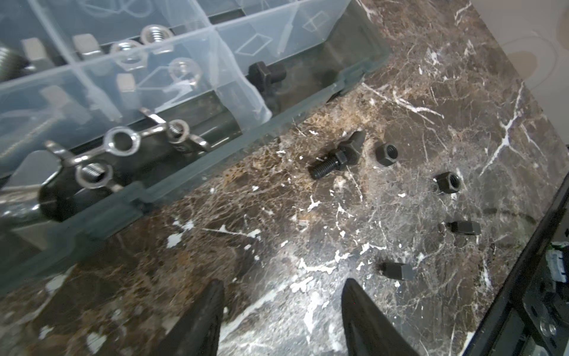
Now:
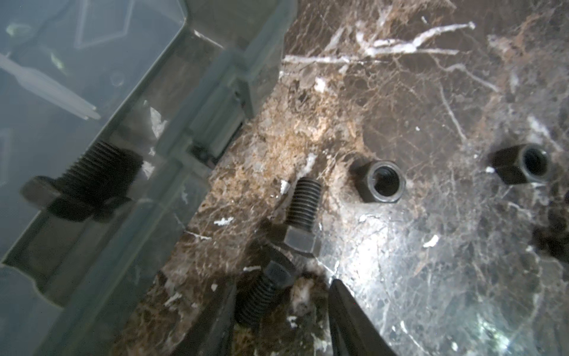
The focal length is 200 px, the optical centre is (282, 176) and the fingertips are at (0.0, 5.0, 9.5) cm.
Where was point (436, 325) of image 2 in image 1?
[394, 232]
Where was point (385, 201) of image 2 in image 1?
[389, 160]
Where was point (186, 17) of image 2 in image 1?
[326, 38]
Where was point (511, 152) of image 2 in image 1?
[445, 173]
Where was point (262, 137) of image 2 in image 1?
[341, 108]
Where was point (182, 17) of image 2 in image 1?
[324, 38]
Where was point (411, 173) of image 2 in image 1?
[401, 161]
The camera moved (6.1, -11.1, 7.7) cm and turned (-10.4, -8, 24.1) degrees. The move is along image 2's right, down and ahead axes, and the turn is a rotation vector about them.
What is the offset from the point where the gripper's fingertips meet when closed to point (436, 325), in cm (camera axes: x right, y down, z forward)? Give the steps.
In image 1: (394, 232)
Lens distortion: small
Without the rotation = (394, 232) rotated by (10.4, 8, -24.1) degrees = (439, 139)
Shift in y = 139 - 325 = -186 px
Pixels from centre = 139 - 176 = -37 px
Depth = (focal length · move down - pixels from centre · move ahead) / shift = (200 · (-11.1) - (-37) · 7.7) / (-186) = (-2220 - (-284.9)) / (-186) = -1935.1 / (-186) = 10.4 cm
Right of the camera ≈ 8.1 cm
Down from the camera ≈ 7.3 cm
Offset = (right, down, depth) - fingertips = (8.1, 7.3, 10.4) - (0.0, 5.0, 9.5) = (8.1, 2.3, 0.9) cm
Between the fingers? no
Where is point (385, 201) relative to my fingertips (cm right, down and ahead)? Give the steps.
In image 1: (389, 160)
Lens distortion: small
Without the rotation = (389, 160) rotated by (10.4, 8, -24.1) degrees = (408, 65)
Shift in y = 65 - 201 = -136 px
Pixels from centre = 65 - 176 = -111 px
Depth = (focal length · move down - pixels from centre · move ahead) / shift = (200 · (-11.1) - (-111) · 7.7) / (-136) = (-2220 - (-854.7)) / (-136) = -1365.3 / (-136) = 10.0 cm
Right of the camera = (x - centre x) · depth / focal length = (385 - 282) · 10.0 / 200 = 5.2 cm
Down from the camera = (y - centre y) · depth / focal length = (201 - 176) · 10.0 / 200 = 1.2 cm
Offset = (right, down, depth) - fingertips = (5.2, 1.2, 10.0) - (0.0, 5.0, 9.5) = (5.2, -3.8, 0.5) cm
Between the fingers? no
